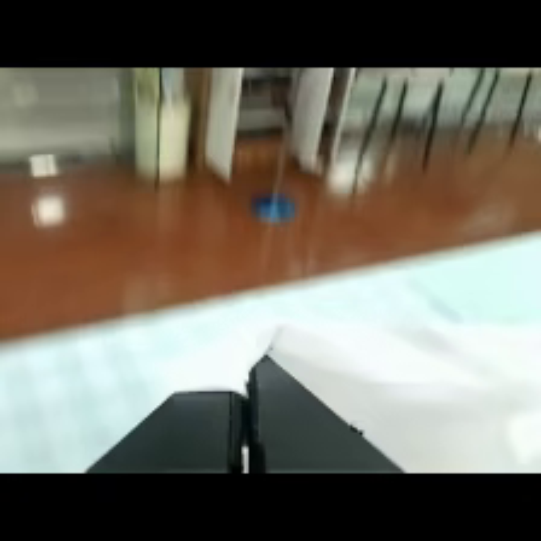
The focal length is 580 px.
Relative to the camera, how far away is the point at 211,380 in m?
0.896

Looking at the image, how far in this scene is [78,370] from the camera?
87.2 centimetres

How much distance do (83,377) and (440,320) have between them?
2.153 feet

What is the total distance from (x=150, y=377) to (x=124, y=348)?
7.5 cm

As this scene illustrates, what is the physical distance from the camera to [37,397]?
0.821m

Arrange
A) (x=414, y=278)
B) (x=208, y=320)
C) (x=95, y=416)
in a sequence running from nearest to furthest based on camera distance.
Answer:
(x=95, y=416) → (x=208, y=320) → (x=414, y=278)

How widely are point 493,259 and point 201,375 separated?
2.521 feet

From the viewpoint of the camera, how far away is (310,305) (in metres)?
1.078

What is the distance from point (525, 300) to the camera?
46.82 inches

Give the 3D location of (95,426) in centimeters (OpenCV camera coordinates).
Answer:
(-21.5, 20.2, 79.7)

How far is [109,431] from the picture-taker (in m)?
0.794

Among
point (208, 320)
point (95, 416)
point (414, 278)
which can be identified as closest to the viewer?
point (95, 416)

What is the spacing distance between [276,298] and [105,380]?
362 millimetres

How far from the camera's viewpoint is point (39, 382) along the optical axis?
2.763 ft

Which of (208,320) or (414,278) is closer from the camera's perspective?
(208,320)

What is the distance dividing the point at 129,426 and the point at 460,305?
689 millimetres

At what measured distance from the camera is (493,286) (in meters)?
1.217

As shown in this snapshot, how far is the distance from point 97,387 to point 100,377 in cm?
2.0

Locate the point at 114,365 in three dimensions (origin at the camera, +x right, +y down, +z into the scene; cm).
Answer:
(-21.0, 13.2, 88.9)

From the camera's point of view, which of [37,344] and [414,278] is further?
[414,278]

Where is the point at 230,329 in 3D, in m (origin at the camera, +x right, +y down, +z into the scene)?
(-0.037, 0.086, 0.995)

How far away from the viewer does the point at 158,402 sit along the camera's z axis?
2.770 ft
